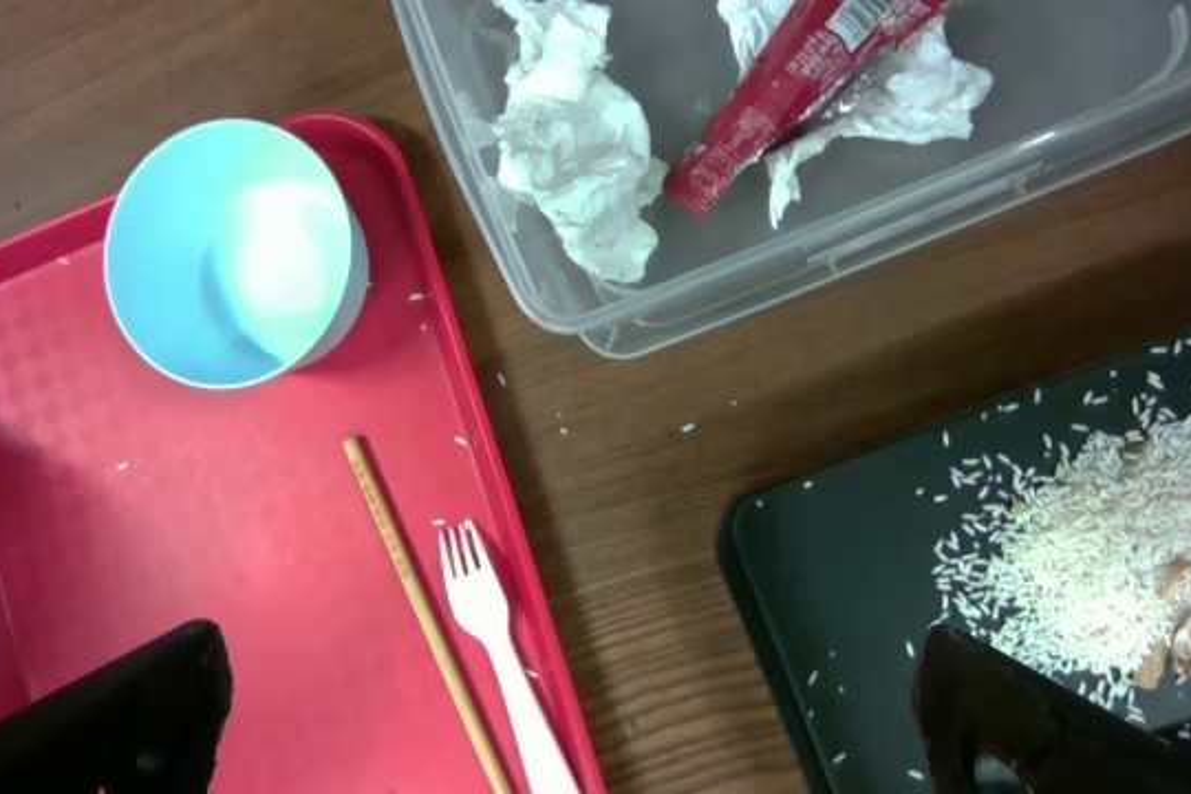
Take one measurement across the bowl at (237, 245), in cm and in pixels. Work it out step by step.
Real size ≈ 11.4 cm
Edges: (180, 133), (279, 374)
Size in the image = √((279 − 180)² + (374 − 133)²) = 261 px
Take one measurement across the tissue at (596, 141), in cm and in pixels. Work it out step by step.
Real size ≈ 6.3 cm
Edges: (499, 141), (649, 141)
Size in the image = 649 − 499 = 150 px
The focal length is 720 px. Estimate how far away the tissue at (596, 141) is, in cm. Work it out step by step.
Depth = focal length × real size ÷ size in the image = 720 × 6.3 ÷ 150 = 30.2 cm
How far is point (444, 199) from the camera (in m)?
0.348
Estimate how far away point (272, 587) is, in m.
0.353
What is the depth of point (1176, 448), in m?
0.295
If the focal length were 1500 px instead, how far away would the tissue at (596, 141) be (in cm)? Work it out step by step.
Depth = focal length × real size ÷ size in the image = 1500 × 6.3 ÷ 150 = 63.0 cm
